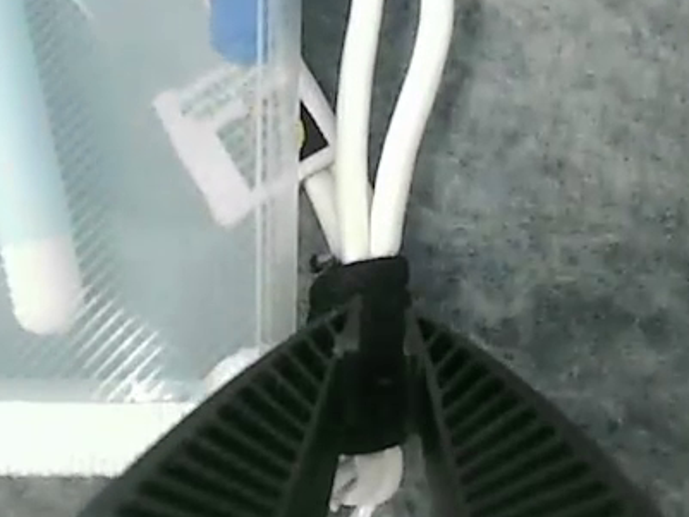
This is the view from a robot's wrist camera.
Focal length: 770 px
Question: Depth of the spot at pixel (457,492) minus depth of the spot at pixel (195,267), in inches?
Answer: -1.5 inches.

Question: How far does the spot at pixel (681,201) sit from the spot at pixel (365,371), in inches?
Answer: 2.6 inches.

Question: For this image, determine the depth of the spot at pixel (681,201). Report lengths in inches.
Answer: 5.3 inches.

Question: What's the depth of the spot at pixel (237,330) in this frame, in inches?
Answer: 5.2 inches.

